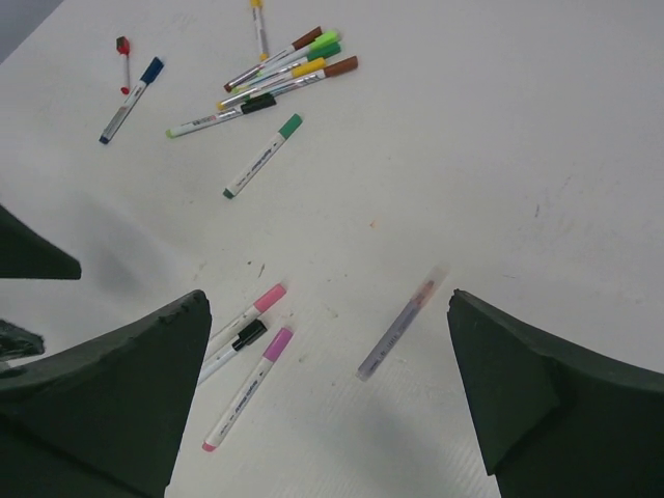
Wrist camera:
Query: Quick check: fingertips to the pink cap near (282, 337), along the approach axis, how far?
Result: Roughly 9.2 cm.
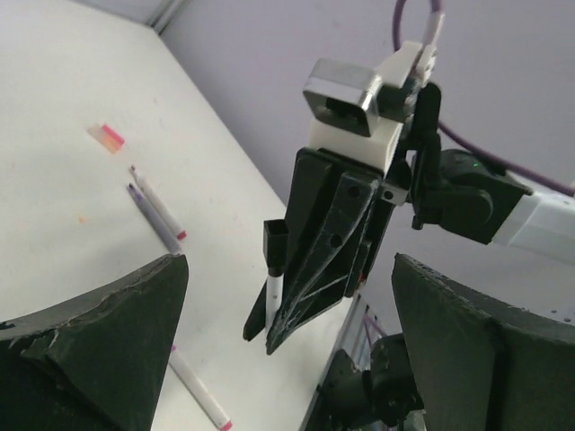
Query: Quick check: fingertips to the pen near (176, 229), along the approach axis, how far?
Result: Roughly 18.6 cm.
